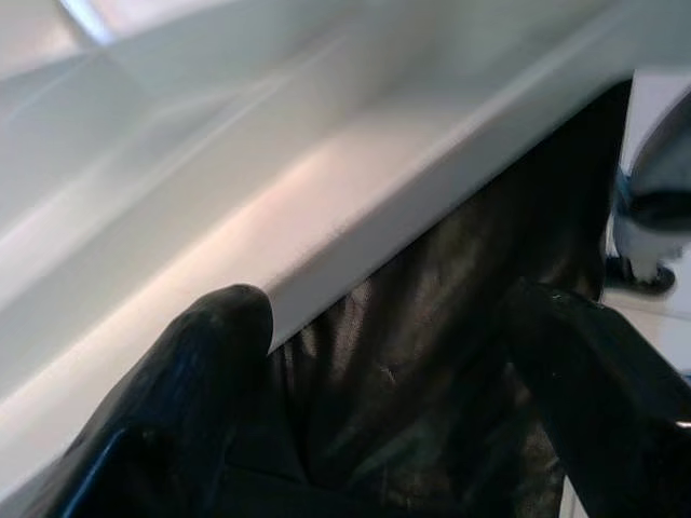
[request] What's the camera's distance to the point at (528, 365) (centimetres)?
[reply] Around 8.7 cm
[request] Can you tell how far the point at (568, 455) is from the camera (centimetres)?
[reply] Around 7.4 cm
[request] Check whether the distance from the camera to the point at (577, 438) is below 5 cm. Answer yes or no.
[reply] No
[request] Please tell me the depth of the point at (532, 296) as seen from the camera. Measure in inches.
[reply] Around 3.4 in
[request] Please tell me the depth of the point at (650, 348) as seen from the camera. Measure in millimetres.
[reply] Around 67 mm
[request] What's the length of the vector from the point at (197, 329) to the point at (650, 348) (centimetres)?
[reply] Around 7.2 cm
